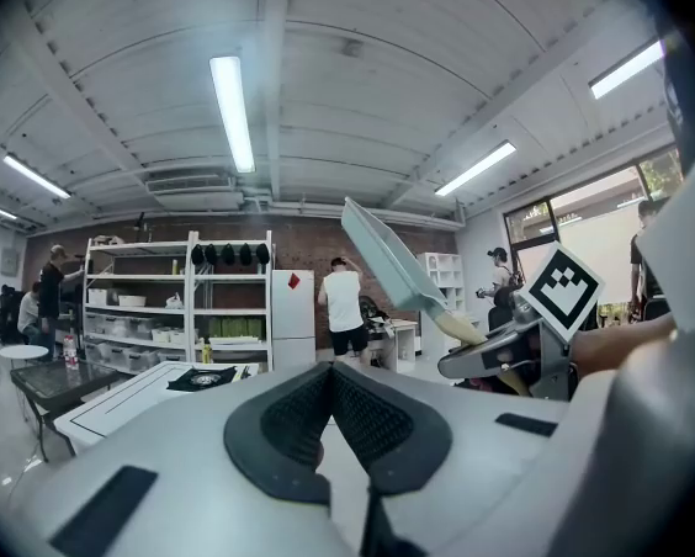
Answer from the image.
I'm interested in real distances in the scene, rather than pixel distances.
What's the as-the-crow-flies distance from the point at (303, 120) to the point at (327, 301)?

About 6.4 ft.

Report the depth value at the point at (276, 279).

About 6.9 ft from the camera.

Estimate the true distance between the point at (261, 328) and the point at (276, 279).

Looks like 2.2 ft.

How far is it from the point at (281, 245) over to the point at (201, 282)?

Estimated: 4.4 ft.

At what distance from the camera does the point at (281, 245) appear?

Around 9.0 ft.

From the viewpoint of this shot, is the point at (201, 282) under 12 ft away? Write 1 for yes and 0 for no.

1

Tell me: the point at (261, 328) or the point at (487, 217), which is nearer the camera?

It's the point at (261, 328).

